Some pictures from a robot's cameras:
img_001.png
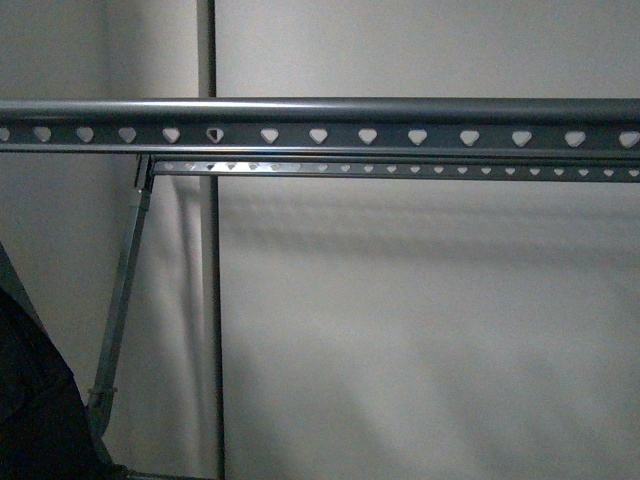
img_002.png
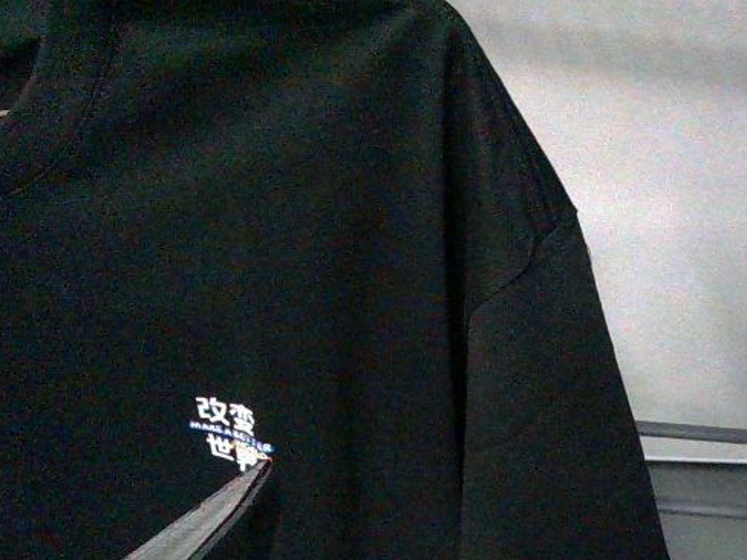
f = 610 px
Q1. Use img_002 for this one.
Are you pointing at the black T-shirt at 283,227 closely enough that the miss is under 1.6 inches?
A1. no

